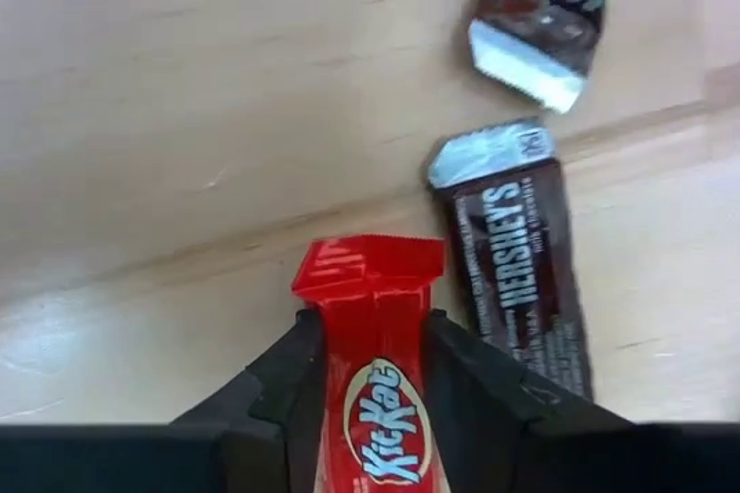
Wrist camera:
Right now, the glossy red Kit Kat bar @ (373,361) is 14 millimeters from the gripper tips.
